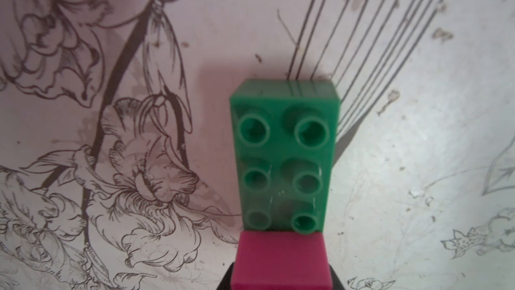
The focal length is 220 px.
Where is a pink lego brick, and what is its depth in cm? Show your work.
Location: (282, 282)
Edges: (231, 277), (332, 280)
Apparent span = sqrt((332 - 231)**2 + (280 - 277)**2) = 101 px
True span ~ 3.2 cm
Depth = focal length * true span / apparent span = 220 * 3.2 / 101 = 7.0 cm
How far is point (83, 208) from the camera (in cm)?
12.0
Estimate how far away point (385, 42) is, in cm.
6.9
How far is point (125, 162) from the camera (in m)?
0.102
